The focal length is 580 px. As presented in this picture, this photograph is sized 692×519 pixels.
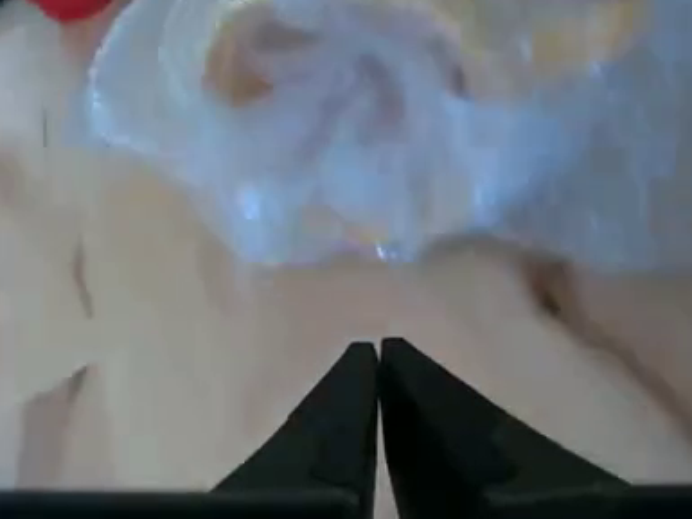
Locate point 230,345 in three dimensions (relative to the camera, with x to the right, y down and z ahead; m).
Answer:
(-0.039, 0.029, 0.196)

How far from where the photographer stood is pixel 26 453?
194 mm

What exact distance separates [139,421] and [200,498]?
0.561 feet

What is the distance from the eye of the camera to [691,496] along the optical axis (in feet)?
0.12

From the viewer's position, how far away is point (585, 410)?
0.15m

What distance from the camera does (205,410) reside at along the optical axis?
184 mm

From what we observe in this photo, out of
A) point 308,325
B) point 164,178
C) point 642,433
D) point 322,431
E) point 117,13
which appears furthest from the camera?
point 117,13

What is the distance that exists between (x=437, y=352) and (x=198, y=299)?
0.298ft

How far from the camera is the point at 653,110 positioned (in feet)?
0.67

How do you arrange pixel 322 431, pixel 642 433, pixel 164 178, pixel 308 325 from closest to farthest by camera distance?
pixel 322 431, pixel 642 433, pixel 308 325, pixel 164 178

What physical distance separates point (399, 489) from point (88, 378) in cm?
15.4

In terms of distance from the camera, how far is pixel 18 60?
1.253 ft

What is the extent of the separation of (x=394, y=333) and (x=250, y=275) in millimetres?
61

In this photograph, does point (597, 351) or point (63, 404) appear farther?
point (63, 404)

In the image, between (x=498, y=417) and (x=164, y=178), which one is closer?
(x=498, y=417)

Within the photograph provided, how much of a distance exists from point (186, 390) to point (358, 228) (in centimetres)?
7.8

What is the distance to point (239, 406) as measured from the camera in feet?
0.60

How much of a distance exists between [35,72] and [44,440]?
0.864 feet

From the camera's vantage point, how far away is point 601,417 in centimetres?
15.0

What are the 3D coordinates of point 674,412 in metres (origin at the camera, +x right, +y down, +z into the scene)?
(0.081, 0.038, 0.146)

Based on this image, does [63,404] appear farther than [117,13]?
No

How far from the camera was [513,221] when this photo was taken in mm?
193

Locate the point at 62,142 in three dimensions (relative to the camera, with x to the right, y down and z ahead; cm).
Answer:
(-15.0, -6.2, 30.5)
